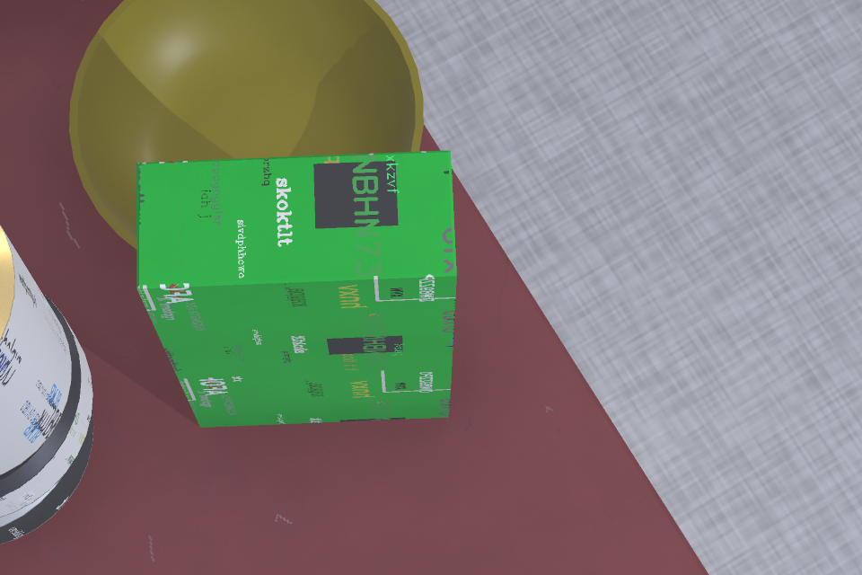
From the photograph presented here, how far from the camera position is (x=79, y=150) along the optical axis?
0.761 metres

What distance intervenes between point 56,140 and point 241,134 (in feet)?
0.233

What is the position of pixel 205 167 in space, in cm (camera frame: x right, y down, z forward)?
(-6.5, -3.5, 60.6)

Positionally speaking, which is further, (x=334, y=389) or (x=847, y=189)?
(x=847, y=189)

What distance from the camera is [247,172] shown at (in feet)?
1.986

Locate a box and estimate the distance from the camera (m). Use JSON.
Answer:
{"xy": [303, 284], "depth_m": 0.599}

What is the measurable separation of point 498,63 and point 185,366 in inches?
46.00

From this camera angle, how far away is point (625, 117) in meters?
1.806

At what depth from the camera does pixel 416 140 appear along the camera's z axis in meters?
0.763

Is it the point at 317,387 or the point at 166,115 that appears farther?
the point at 166,115

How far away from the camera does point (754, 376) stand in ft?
5.713

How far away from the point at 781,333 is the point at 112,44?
3.489 feet

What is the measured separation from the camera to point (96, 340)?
77.7 centimetres

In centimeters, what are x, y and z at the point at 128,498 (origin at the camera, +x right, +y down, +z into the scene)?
(-10.9, 7.6, 76.0)

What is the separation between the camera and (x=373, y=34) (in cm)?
78.4

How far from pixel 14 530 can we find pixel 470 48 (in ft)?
3.735

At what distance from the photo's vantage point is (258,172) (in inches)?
23.83

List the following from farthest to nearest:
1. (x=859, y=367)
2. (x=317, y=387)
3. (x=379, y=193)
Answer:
1. (x=859, y=367)
2. (x=317, y=387)
3. (x=379, y=193)
